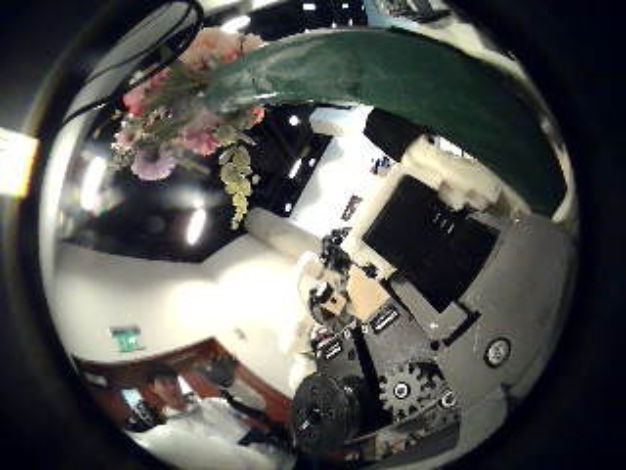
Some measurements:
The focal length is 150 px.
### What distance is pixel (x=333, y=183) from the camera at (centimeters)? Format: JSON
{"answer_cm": 441.1}

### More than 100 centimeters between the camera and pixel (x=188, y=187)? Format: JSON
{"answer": true}

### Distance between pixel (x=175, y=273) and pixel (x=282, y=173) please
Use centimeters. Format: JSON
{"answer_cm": 342.8}

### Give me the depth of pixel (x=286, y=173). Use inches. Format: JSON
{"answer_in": 157.6}

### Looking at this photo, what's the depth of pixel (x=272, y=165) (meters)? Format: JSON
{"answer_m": 3.519}

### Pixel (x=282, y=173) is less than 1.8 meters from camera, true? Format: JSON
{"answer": false}

